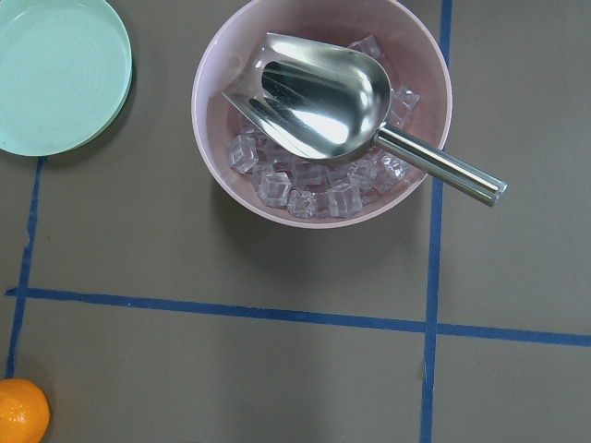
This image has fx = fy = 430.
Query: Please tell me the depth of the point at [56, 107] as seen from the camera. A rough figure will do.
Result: 446 millimetres
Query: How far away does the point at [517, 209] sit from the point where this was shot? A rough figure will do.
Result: 402 millimetres
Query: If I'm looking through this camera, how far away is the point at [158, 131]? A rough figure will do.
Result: 438 millimetres
